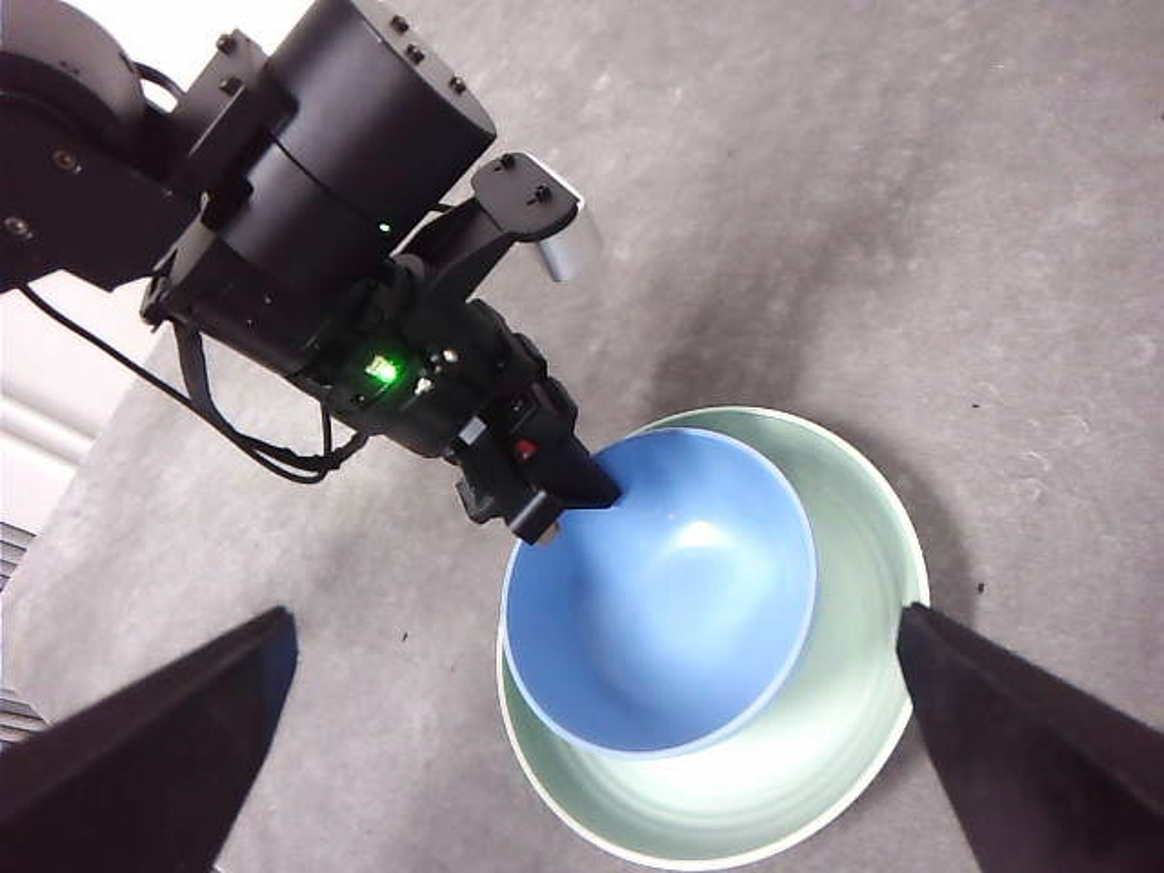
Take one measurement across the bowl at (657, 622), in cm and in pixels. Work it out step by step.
True size ≈ 13.4 cm
Edges: (553, 728), (777, 470)
Size in the image = sqrt((777 - 553)^2 + (728 - 470)^2) = 342 px
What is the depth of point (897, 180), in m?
0.436
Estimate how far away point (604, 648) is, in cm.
37.1
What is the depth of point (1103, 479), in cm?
31.8
